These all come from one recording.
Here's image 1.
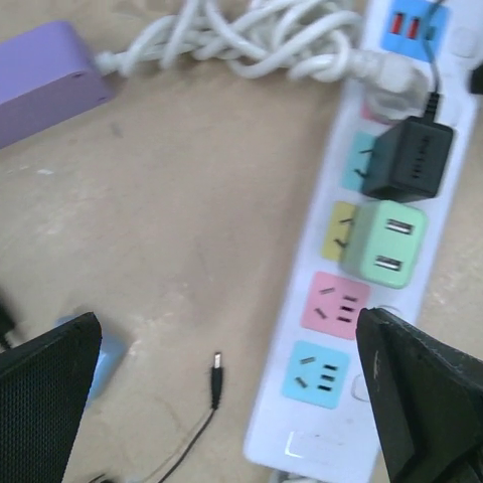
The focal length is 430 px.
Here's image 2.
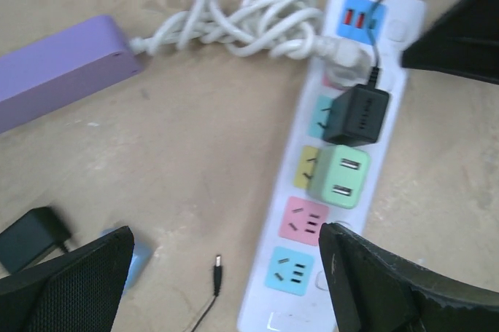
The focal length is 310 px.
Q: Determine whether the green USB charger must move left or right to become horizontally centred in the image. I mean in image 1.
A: left
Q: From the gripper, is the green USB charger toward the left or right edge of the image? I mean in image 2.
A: right
